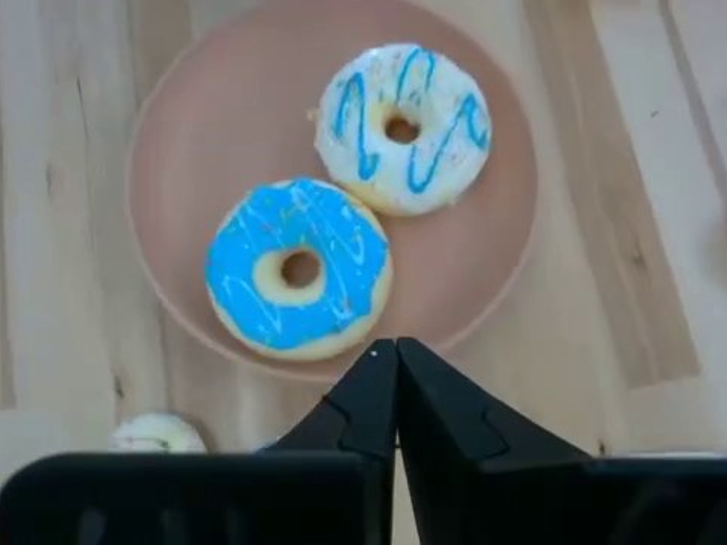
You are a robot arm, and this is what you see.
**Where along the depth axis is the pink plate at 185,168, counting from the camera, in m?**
Somewhere near 0.241 m.

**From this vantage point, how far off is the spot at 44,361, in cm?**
It's 23.5 cm away.

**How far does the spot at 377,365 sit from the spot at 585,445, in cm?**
It's about 18.0 cm.

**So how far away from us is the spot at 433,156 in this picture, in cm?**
The spot at 433,156 sits about 21.5 cm away.

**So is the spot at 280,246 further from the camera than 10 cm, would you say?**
yes

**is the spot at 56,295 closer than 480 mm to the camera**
yes

